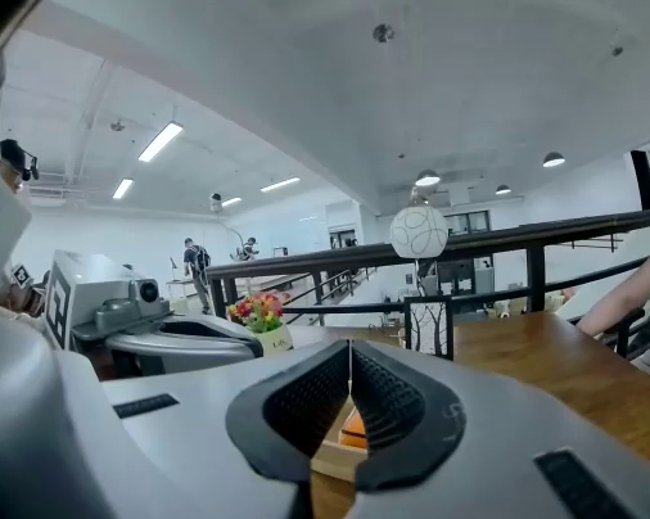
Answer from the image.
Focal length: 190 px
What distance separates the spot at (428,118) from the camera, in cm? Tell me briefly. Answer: In camera coordinates, the spot at (428,118) has a depth of 282.7 centimeters.
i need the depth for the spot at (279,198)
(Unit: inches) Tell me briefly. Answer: From the lens, the spot at (279,198) is about 220.4 inches away.
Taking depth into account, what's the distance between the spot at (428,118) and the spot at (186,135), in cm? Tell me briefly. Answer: distance from the spot at (428,118) to the spot at (186,135) is roughly 436.1 centimeters
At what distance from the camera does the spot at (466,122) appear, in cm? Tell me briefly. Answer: The distance between the lens and the spot at (466,122) is 276.0 centimeters.
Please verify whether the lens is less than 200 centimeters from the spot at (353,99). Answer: No
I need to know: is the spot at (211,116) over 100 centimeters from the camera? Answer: Yes
